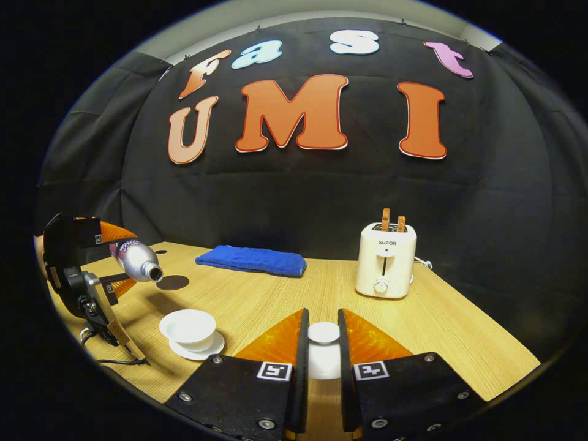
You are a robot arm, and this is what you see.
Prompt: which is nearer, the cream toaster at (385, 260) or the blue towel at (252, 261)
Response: the cream toaster

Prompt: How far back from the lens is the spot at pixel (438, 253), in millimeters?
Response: 509 mm

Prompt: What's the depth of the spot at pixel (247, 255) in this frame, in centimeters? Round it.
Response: 67 cm

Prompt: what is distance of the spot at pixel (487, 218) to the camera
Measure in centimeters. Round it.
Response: 40 cm

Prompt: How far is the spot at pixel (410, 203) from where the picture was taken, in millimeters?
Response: 512 mm

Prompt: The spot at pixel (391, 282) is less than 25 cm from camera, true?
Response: no

